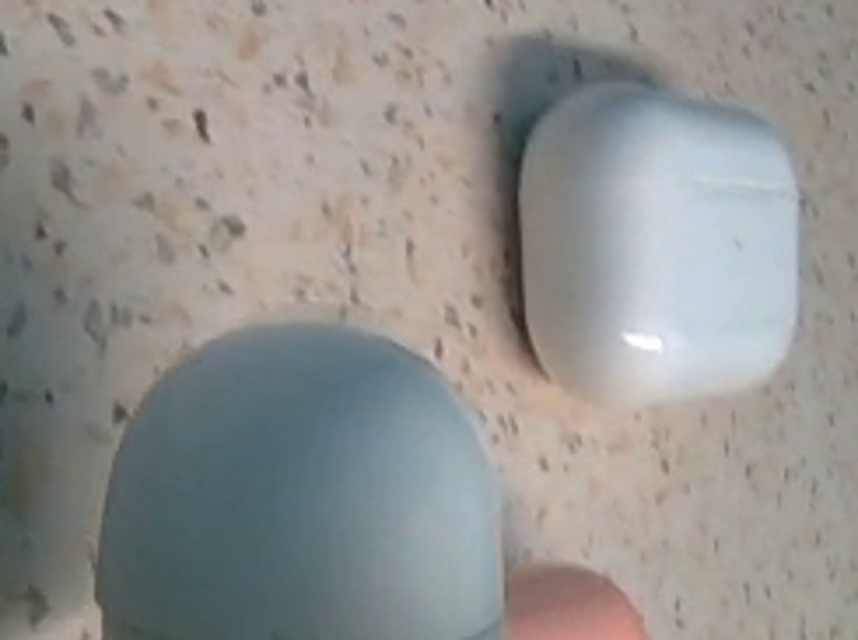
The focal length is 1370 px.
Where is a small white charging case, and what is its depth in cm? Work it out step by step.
Pixel: (656, 201)
Edge pixels: (658, 92), (658, 400)
Span in pixels = 400 - 92 = 308 px
True span ~ 4.2 cm
Distance = focal length * true span / span in pixels = 1370 * 4.2 / 308 = 18.7 cm
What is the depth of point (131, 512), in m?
0.068
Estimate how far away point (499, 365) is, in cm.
18.5
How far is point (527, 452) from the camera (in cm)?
18.8
